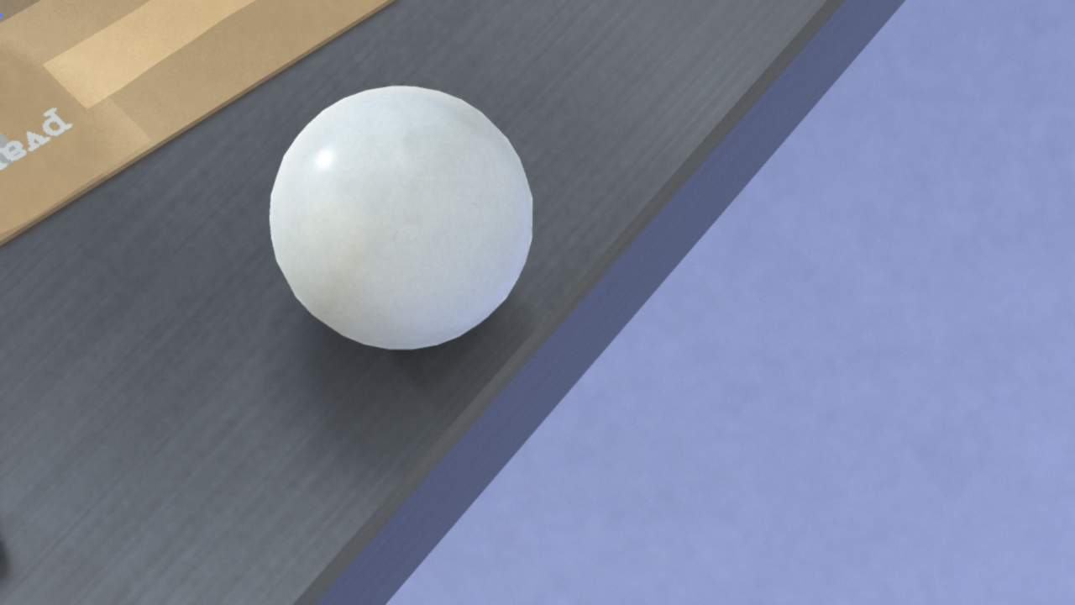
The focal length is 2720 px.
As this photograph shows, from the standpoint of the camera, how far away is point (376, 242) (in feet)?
1.386

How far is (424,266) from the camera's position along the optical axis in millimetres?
424

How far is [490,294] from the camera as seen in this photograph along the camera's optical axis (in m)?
0.434

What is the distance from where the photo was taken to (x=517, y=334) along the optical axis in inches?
17.97

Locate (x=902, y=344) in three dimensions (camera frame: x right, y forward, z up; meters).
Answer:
(0.184, 1.374, -0.021)

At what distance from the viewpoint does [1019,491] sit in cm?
132.4

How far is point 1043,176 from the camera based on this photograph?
4.724 feet

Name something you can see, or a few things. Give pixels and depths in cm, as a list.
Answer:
- ball [401,217]: 42.2 cm

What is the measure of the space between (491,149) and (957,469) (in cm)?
93.0

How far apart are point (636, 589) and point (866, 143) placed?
0.303 m

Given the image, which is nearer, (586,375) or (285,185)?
(285,185)

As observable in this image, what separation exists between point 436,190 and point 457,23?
8.1 cm

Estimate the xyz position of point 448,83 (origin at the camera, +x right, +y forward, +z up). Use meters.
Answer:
(-0.016, 0.488, 0.039)

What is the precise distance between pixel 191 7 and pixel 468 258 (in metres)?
0.099

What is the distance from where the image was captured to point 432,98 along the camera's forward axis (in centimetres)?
43.4

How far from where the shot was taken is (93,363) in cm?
45.1

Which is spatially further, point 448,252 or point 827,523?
point 827,523

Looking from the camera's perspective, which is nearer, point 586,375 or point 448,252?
point 448,252
